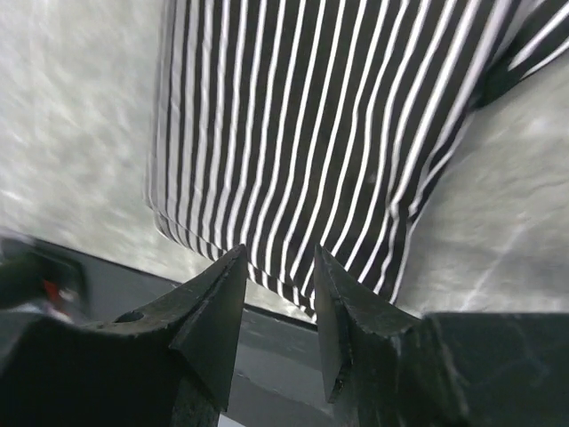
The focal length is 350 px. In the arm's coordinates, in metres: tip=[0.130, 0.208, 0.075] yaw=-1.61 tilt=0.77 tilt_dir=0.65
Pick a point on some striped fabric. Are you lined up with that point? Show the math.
Striped fabric: pixel (311, 122)
Spot straight below the gripper: (340, 216)
Error right in the image ≈ -0.020 m
Error up in the image ≈ 0.051 m
Image right, in the arm's axes = (cos(yaw), sin(yaw)) = (cos(-1.61), sin(-1.61)) = (-0.039, -0.999)
Image up, in the arm's axes = (-sin(yaw), cos(yaw)) = (0.999, -0.039)
Move = error right × image right + error up × image up = -0.020 × (-0.039, -0.999) + 0.051 × (0.999, -0.039) = (0.052, 0.018) m
New position = tip + move = (0.130, 0.208) + (0.052, 0.018) = (0.182, 0.226) m
Length of the move = √(0.052² + 0.018²) = 0.055 m
Lined up (within 0.02 m)? 0.055 ≥ 0.02, so no
